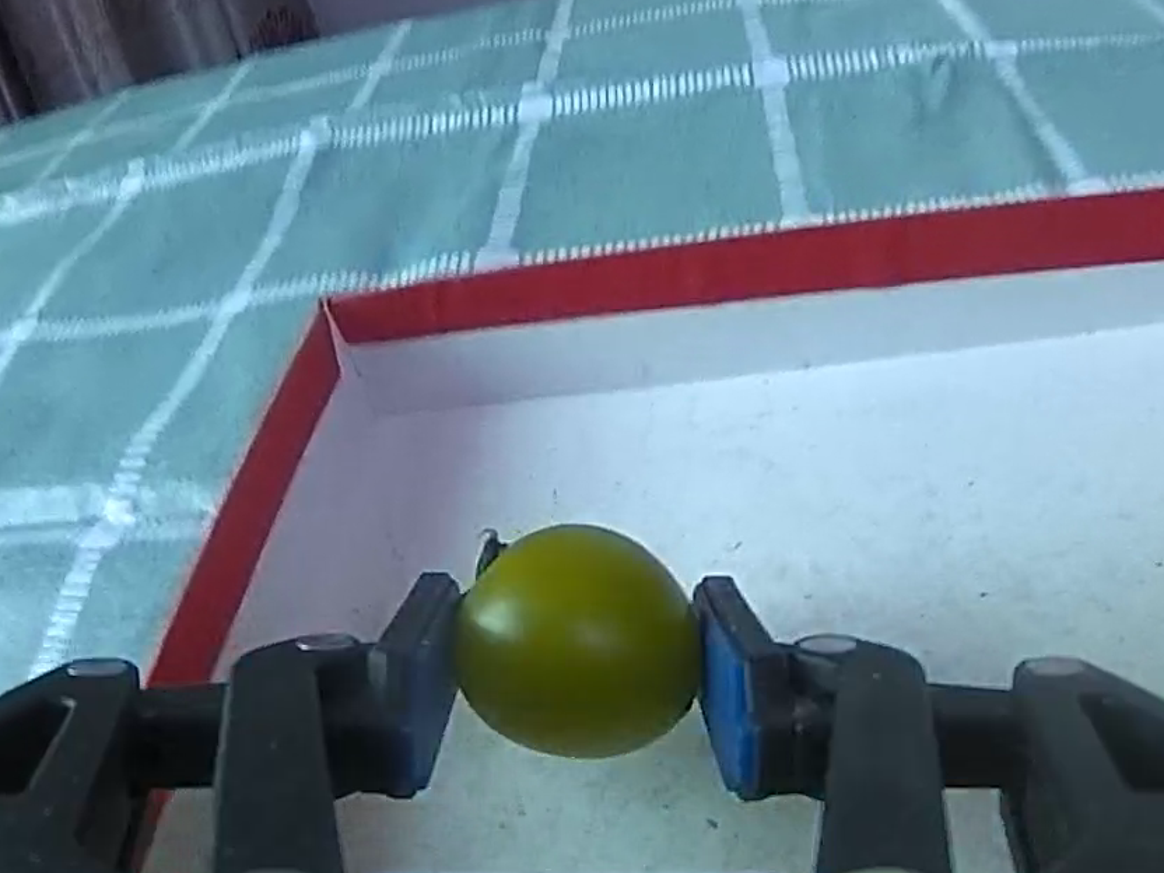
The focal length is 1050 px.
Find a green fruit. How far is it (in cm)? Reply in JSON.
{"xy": [575, 635], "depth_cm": 13.0}
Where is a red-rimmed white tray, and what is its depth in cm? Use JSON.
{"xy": [1135, 434], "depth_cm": 20.0}
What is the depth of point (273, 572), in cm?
19.9
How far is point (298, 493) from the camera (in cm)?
21.6
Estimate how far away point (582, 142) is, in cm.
36.9
